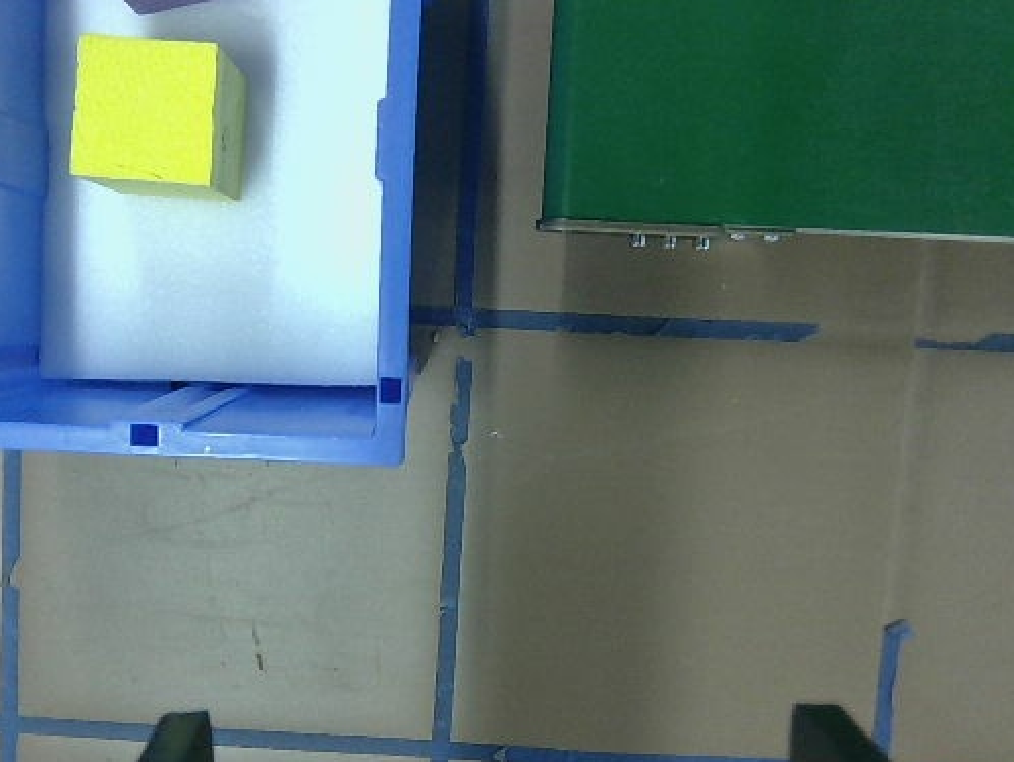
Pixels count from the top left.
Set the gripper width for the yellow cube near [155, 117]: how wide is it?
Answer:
Just about 7.5 centimeters.
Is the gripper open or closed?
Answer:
The gripper is open, with its two fingers far apart.
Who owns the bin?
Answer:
Can't tell from the photo.
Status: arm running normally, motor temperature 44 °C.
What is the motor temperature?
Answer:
The motor temperature is 44 °C.
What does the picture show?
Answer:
A blue plastic bin holding a yellow cube and part of a purple object sits beside a large green flat surface, over brown cardboard marked with blue tape.
